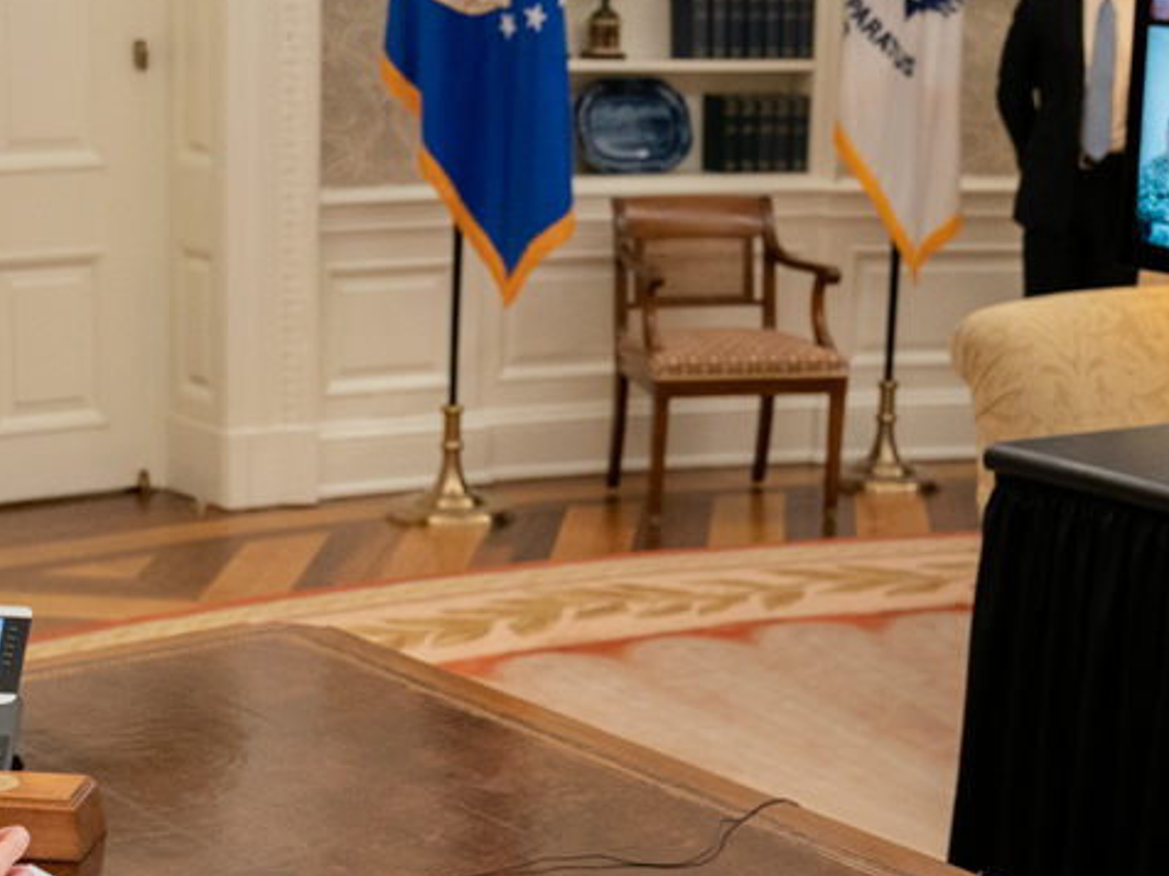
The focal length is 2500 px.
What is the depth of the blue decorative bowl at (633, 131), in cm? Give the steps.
Endpoints: (573, 125), (691, 125)
Real size ≈ 35.9 cm
Size in pixels = 691 − 573 = 118 px
Distance = focal length × real size / size in pixels = 2500 × 35.9 / 118 = 760.6 cm
